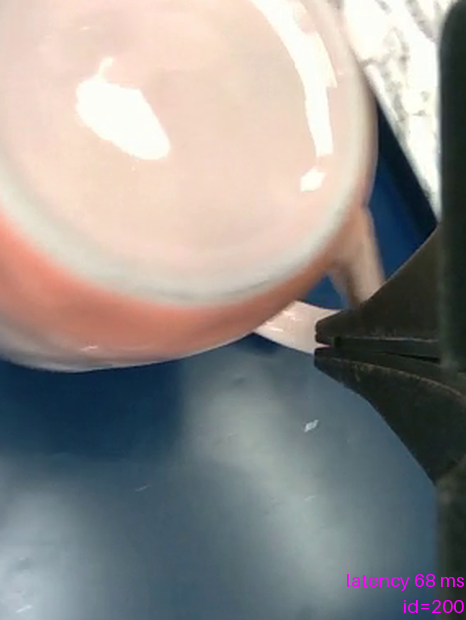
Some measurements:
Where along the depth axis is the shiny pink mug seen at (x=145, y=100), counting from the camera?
approx. 103 mm
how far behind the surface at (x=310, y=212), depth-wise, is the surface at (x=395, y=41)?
approx. 129 mm
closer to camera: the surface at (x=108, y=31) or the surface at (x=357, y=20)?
the surface at (x=108, y=31)
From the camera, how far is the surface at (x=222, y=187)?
approx. 105 mm
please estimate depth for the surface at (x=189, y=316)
approx. 103 mm
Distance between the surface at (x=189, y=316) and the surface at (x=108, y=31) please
approx. 47 mm
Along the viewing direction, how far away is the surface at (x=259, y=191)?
approx. 108 mm
